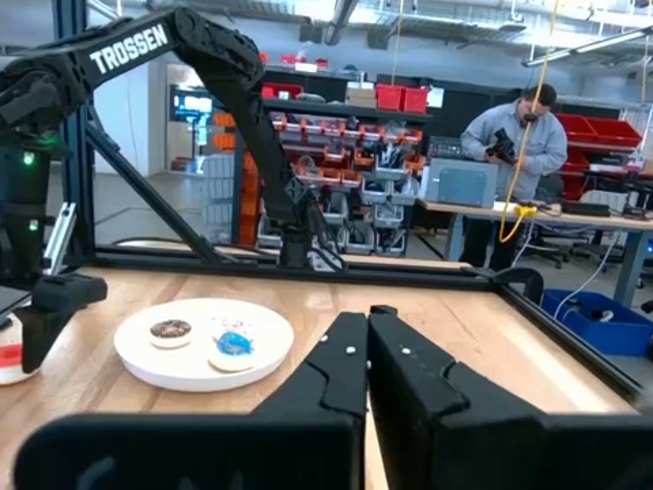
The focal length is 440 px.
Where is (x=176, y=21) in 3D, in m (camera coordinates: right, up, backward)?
(-0.163, 0.242, -0.473)

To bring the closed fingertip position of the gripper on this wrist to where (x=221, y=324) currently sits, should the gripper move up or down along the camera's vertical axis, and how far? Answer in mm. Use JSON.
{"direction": "down", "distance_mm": 75}

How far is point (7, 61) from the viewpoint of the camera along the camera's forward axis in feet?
1.16

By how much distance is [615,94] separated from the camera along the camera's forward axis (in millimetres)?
4787

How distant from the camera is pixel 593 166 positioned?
3.26 metres

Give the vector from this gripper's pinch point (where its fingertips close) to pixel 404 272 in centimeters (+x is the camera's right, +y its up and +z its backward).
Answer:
(13.4, -3.2, -70.2)

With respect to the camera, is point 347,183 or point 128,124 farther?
point 128,124

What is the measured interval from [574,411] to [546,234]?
370.8 cm

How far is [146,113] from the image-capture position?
435.0cm

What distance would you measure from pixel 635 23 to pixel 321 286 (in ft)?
16.57

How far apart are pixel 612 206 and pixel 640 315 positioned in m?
0.65

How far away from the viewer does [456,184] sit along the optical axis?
217.5cm

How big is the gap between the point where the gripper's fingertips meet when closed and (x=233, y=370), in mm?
357

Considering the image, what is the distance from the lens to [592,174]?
3.20 meters

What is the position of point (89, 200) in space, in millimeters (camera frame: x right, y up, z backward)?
(-392, 73, -717)

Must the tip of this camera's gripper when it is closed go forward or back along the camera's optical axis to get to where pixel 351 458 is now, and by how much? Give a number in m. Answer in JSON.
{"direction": "back", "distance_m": 0.073}

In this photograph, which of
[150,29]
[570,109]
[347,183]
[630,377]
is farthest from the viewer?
[570,109]

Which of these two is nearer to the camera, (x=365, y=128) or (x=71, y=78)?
(x=71, y=78)

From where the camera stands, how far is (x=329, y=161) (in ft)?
7.91

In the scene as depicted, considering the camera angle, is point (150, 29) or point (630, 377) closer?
point (150, 29)

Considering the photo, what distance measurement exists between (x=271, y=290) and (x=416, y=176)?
1841 mm

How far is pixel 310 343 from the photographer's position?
538mm

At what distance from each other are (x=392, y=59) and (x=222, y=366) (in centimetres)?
482.7

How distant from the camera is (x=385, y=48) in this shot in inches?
184.66

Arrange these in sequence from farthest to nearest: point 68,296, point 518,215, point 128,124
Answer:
point 128,124, point 518,215, point 68,296

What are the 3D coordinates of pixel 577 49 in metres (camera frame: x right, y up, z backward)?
(2.575, 2.005, -4.529)

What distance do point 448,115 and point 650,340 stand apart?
248.3cm
